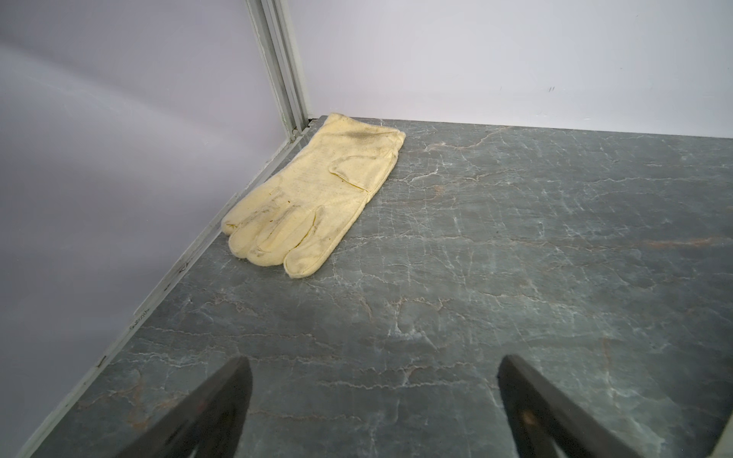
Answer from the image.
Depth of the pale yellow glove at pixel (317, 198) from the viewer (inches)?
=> 11.3 inches
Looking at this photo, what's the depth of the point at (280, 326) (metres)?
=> 0.203 metres
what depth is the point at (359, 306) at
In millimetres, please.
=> 208 millimetres
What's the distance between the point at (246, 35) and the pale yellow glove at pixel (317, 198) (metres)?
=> 0.259 metres
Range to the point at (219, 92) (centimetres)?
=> 33.2 centimetres
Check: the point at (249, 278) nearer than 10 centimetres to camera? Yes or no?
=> no
